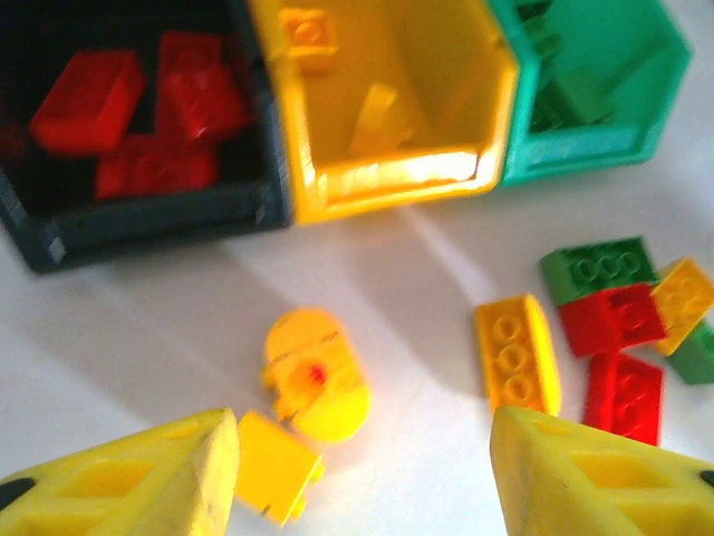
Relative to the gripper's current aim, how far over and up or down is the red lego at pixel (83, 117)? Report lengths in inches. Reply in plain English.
The alignment correction needed for the red lego at pixel (83, 117) in the end effector's frame is 5.3 in to the left and 1.8 in up.
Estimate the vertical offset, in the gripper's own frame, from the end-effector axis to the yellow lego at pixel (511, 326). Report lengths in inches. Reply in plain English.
For the arm to point straight at the yellow lego at pixel (511, 326), its up/down shift in the gripper's frame is 2.3 in down.
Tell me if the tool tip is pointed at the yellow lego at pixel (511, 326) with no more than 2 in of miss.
nope
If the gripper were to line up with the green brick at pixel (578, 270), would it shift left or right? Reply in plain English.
With respect to the fingers, the green brick at pixel (578, 270) is located on the right.
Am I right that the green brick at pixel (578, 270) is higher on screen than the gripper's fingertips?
Yep.
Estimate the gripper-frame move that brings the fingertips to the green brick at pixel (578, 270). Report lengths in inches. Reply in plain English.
Using the gripper's own axes, the move from the fingertips to the green brick at pixel (578, 270) is 5.0 in to the right, 1.6 in down and 6.4 in forward.
